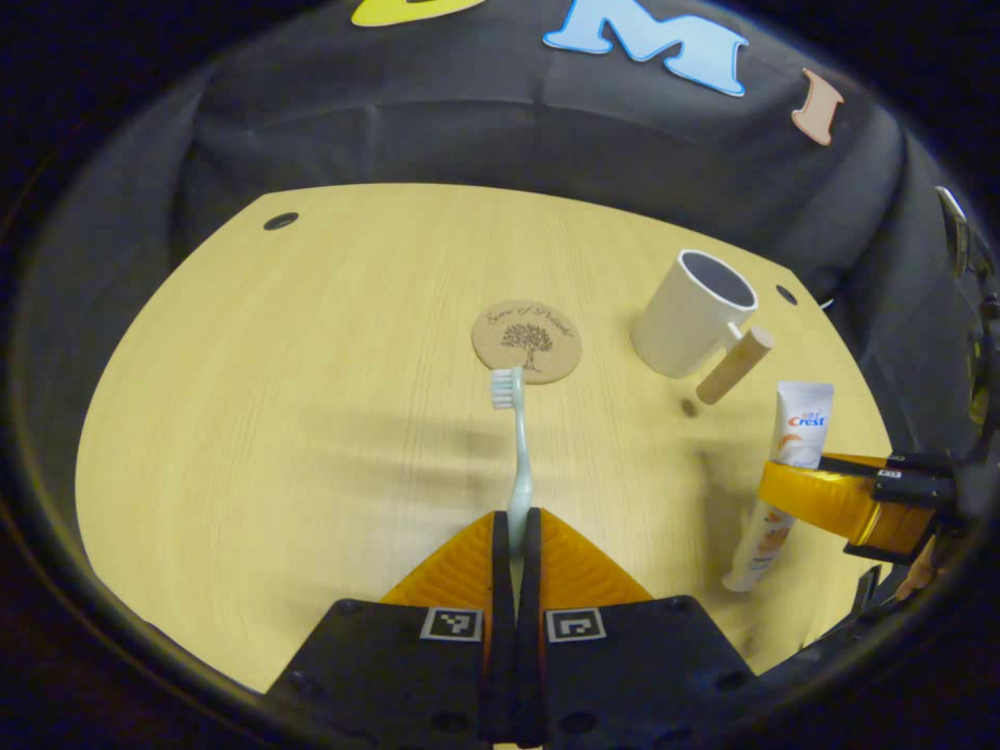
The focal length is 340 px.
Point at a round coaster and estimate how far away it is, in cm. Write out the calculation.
Pixel: (523, 336)
Edges: (476, 320), (579, 360)
Apparent size = sqrt((579 - 476)**2 + (360 - 320)**2) = 110 px
Physical size ~ 10.0 cm
Depth = focal length * physical size / apparent size = 340 * 10.0 / 110 = 30.9 cm
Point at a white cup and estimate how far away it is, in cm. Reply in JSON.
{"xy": [701, 307], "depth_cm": 22.8}
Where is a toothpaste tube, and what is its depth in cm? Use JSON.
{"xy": [804, 396], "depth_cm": 14.9}
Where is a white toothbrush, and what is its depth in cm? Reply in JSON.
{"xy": [504, 389], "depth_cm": 16.4}
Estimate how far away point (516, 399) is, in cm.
15.9
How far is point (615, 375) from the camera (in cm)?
29.3
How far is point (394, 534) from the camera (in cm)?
18.7
